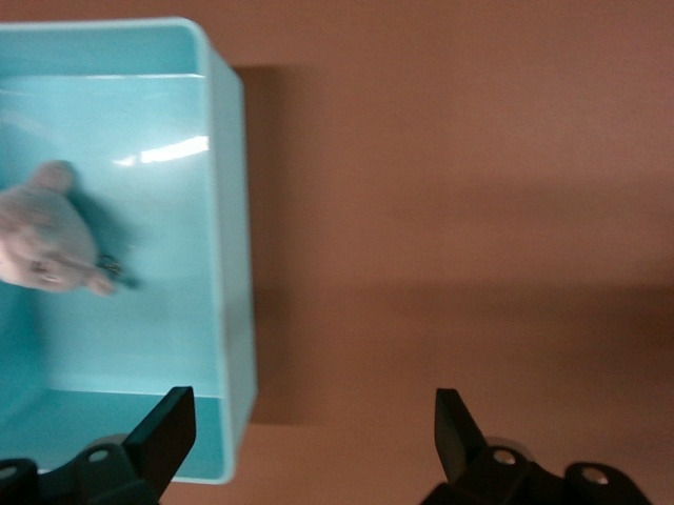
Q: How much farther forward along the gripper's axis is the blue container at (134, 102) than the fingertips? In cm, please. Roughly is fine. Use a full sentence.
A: The approach depth from the fingertips to the blue container at (134, 102) is about 20 cm.
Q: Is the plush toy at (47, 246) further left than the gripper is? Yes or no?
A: yes
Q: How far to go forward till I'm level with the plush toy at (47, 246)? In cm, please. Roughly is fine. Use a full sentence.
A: The fingertips would draw even with the plush toy at (47, 246) after a forward move of 14 cm.
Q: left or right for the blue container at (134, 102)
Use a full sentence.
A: In the photo, the blue container at (134, 102) is found to the left of the gripper.
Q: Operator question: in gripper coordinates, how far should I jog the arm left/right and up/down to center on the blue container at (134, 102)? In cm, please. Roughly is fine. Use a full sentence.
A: The sideways and vertical offset from the gripper's axis to the blue container at (134, 102) is 17 cm to the left and 18 cm up.
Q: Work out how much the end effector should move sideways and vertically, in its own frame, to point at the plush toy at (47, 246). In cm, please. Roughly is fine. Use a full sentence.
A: To line the gripper up with the plush toy at (47, 246) in its own frame, it should move 20 cm to the left and 6 cm up.
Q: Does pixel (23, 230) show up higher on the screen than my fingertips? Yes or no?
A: Yes.
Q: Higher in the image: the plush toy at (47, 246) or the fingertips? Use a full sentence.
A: The plush toy at (47, 246) is higher in the image.
